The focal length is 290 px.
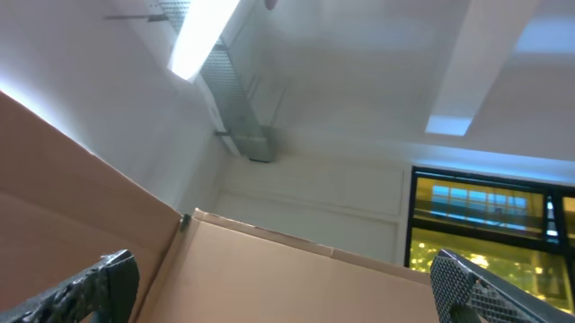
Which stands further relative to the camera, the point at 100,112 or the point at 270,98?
the point at 270,98

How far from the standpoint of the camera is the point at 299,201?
3.051 meters

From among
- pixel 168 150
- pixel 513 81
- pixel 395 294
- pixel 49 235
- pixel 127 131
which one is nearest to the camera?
pixel 49 235

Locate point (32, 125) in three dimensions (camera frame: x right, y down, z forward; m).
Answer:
(-0.477, -0.069, 0.538)

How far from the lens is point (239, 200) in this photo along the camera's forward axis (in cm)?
324.0

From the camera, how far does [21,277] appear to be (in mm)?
553

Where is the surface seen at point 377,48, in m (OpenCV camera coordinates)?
(0.659, -0.841, 2.139)

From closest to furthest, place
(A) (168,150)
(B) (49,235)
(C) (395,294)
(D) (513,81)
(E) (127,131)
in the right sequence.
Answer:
(B) (49,235) → (C) (395,294) → (D) (513,81) → (E) (127,131) → (A) (168,150)

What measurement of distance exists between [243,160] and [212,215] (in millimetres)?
2444

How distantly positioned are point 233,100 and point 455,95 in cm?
175.6

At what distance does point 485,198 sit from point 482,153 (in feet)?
1.580

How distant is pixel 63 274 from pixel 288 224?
94.85 inches

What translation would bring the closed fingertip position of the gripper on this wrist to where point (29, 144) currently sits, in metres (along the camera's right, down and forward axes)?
(-0.482, -0.067, 0.443)

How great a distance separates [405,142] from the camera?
2.617 m

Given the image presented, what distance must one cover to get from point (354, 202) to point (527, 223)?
1.473 m

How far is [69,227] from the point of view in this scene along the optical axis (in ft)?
2.074

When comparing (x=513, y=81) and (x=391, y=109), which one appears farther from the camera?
(x=391, y=109)

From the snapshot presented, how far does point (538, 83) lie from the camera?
2007 mm

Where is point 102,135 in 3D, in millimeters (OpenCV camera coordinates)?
(-1415, -200, 2209)

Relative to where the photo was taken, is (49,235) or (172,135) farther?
(172,135)

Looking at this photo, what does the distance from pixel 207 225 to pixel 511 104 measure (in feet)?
7.817

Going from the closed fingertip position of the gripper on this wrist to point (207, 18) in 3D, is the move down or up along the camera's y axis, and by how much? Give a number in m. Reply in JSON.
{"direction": "up", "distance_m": 0.856}

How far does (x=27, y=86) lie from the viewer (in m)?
1.716

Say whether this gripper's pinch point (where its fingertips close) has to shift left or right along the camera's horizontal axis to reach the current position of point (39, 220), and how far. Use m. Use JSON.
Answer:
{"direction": "left", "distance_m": 0.492}

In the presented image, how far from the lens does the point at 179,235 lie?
100.0 centimetres

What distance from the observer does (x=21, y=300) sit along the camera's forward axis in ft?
1.825

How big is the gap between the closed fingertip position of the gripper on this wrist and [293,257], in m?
0.925
